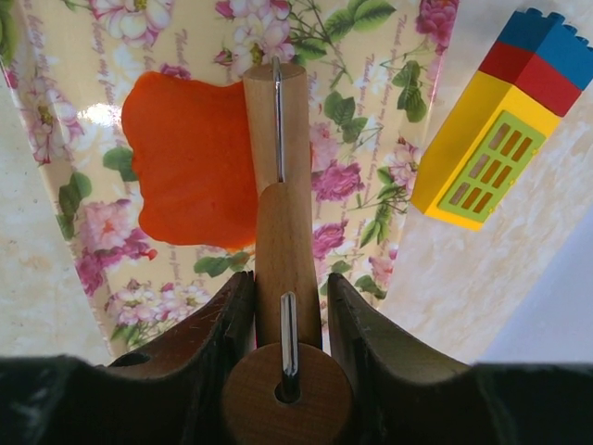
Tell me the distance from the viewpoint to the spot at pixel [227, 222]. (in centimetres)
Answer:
~24.6 cm
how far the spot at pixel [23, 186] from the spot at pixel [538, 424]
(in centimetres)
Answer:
~22.7 cm
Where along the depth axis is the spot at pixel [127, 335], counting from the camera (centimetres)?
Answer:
~27.6 cm
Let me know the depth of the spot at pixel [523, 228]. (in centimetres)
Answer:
~38.9 cm
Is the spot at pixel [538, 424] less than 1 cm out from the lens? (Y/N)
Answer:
N
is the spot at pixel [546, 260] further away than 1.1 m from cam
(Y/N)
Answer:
N
